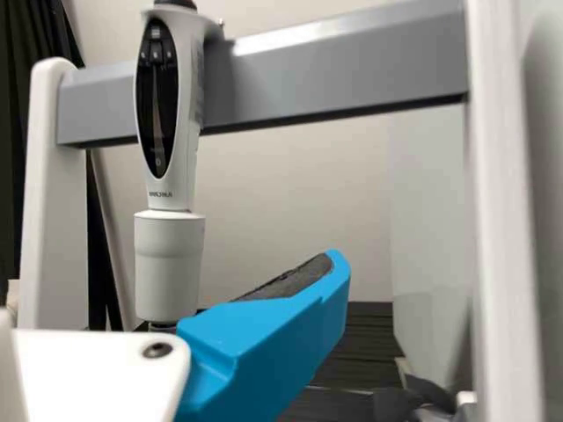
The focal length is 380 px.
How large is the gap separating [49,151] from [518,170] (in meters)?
0.270

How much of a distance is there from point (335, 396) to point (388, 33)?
43.8 centimetres

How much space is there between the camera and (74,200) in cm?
27.1

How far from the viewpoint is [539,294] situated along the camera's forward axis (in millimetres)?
208

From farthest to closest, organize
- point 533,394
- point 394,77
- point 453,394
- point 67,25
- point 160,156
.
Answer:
point 67,25
point 453,394
point 160,156
point 394,77
point 533,394

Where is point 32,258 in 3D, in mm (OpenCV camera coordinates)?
(-160, 30, 249)

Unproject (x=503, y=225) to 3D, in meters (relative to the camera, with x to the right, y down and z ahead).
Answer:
(0.095, 0.006, 0.166)

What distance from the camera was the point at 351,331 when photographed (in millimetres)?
630

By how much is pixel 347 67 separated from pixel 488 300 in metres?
0.127

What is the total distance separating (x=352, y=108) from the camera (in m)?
0.194

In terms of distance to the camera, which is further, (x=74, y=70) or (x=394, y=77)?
(x=74, y=70)

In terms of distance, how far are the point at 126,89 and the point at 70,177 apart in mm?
77

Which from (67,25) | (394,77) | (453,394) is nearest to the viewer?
(394,77)

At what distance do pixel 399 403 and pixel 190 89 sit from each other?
287 millimetres

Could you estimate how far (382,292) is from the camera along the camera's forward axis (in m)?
0.812

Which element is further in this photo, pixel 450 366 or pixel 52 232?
pixel 450 366

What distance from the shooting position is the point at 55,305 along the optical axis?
0.845 ft

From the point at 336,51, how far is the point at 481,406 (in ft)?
0.599

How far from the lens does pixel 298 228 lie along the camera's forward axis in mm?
856

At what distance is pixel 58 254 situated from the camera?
10.25 inches

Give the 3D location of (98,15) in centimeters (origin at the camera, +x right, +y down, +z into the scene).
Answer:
(-46.2, -49.7, 98.1)

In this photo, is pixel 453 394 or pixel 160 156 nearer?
pixel 160 156

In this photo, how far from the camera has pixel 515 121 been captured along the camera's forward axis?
0.548 feet
